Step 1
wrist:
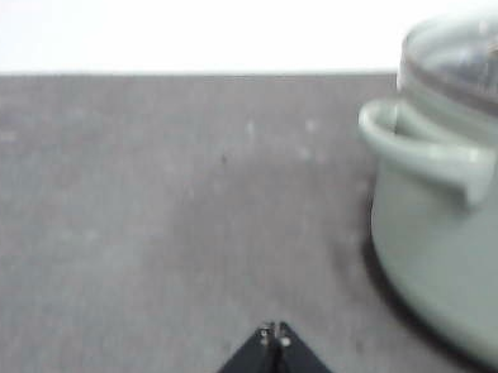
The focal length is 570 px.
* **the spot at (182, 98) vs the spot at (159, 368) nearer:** spot at (159, 368)
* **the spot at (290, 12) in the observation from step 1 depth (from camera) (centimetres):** 77
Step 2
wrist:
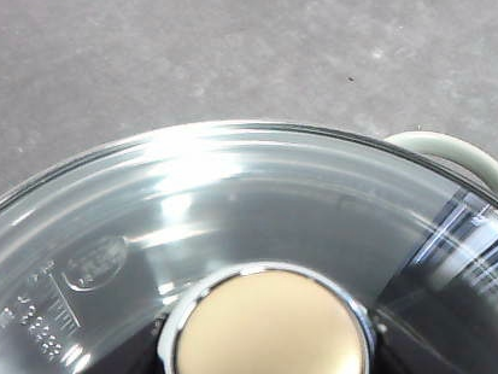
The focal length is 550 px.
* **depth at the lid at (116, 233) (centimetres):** 18
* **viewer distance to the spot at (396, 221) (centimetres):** 17
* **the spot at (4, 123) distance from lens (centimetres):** 42
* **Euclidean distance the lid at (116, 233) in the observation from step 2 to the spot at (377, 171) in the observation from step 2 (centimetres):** 9
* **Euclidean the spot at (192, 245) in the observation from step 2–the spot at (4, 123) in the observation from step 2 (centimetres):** 29
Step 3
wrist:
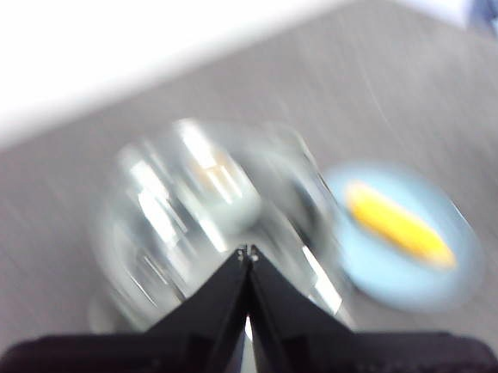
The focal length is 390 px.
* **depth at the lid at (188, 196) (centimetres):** 38
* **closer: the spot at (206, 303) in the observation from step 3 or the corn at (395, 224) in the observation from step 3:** spot at (206, 303) in the observation from step 3
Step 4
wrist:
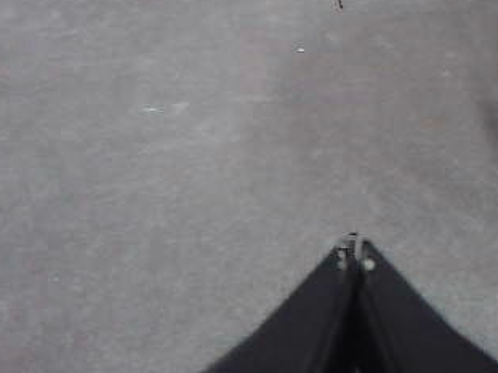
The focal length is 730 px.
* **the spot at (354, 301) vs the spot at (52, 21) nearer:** spot at (354, 301)
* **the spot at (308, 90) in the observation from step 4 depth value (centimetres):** 42
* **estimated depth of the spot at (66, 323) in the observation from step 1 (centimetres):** 33
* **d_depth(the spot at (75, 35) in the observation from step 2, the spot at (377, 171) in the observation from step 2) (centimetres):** 30
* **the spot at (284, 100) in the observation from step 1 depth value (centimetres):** 69
